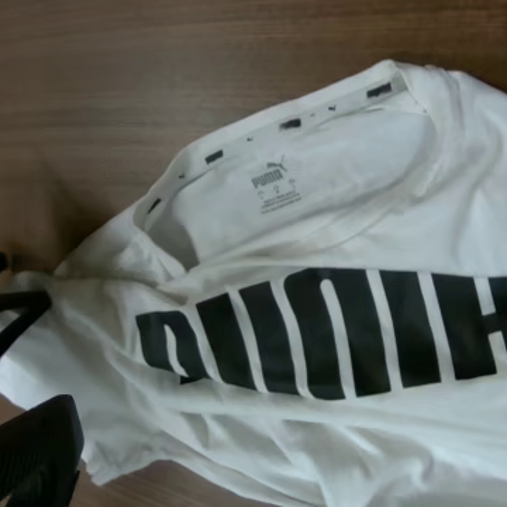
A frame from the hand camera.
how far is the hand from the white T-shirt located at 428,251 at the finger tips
Approximately 18.1 centimeters.
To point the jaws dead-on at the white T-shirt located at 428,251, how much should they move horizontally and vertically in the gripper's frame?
Right 6.6 centimeters, down 3.6 centimeters.
